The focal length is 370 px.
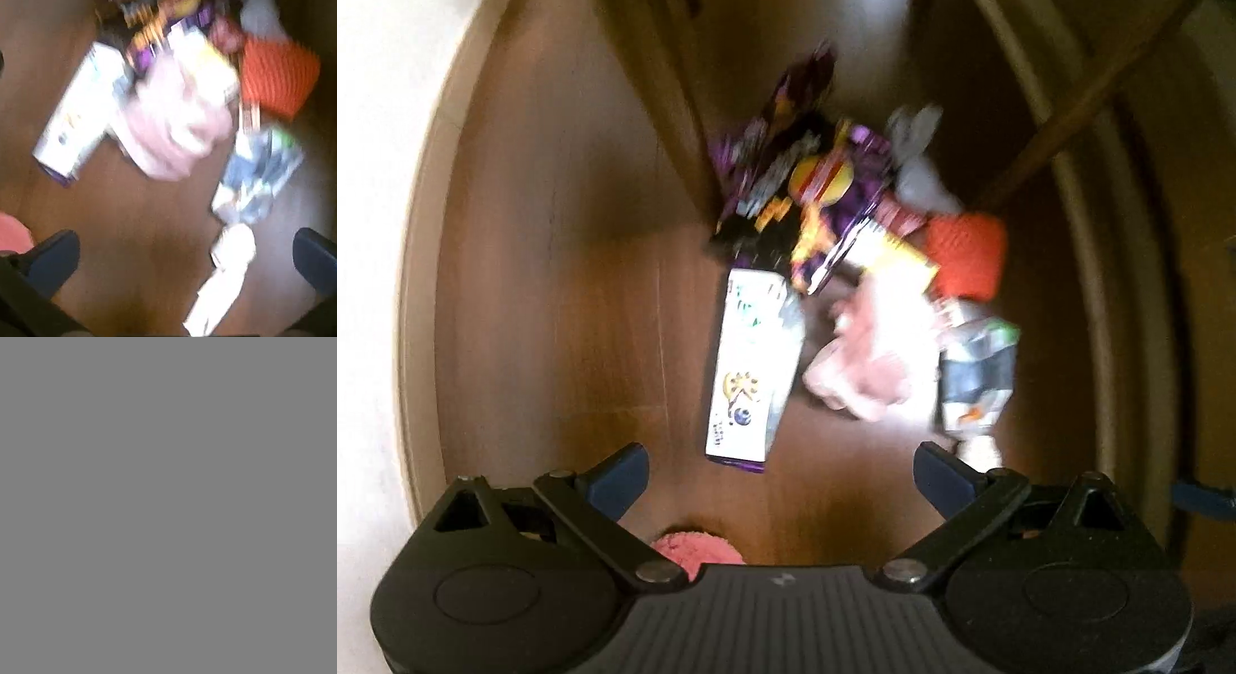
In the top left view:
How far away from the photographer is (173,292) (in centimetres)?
44.1

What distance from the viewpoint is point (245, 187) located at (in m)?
0.43

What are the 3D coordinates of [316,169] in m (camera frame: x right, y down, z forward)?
(0.180, 0.002, 0.430)

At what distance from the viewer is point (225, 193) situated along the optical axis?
1.425 ft

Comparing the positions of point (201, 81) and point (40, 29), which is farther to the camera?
point (40, 29)

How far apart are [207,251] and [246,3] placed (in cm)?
32.6

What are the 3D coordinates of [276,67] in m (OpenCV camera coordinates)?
(0.134, -0.126, 0.437)

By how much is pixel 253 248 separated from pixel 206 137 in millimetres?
142

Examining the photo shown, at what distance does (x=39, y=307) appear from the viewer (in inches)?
2.70

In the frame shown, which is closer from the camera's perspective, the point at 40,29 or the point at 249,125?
the point at 249,125

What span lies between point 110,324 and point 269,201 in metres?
0.26

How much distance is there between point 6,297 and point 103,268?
41.1 centimetres

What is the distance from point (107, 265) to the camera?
1.527 feet

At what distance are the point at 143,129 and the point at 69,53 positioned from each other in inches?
8.73

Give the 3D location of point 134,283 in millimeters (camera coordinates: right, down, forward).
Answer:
(-43, 146, 453)

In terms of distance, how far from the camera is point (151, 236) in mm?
458

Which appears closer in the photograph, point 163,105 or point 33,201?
point 163,105

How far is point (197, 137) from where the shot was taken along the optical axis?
419 mm

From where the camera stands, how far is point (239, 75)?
0.44 m

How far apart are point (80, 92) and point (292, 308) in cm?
37.8

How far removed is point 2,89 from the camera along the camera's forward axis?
0.57m
